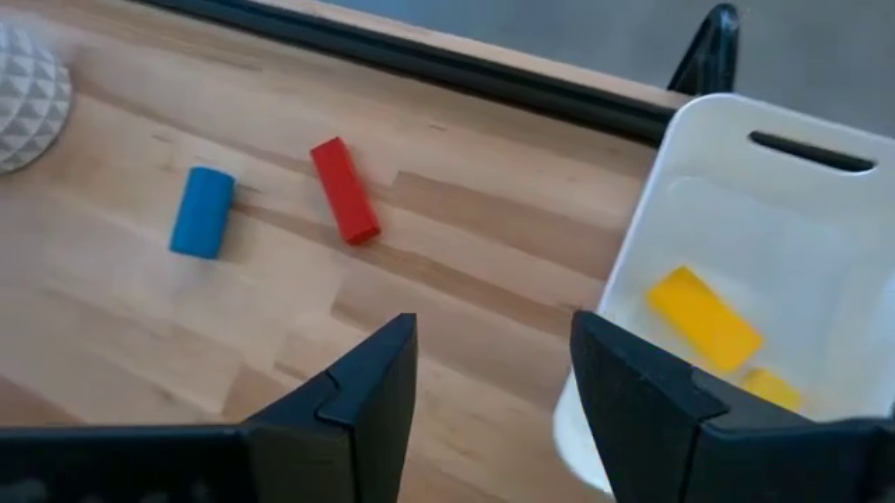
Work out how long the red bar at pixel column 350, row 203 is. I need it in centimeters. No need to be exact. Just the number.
8
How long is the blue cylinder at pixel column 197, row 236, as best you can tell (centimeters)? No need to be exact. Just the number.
6
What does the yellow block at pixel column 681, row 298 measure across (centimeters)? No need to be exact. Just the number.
3
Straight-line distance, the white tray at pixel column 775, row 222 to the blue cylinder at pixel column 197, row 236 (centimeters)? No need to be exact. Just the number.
38
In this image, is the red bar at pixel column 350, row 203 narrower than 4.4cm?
Yes
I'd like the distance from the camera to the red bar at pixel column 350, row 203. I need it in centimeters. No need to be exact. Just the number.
32
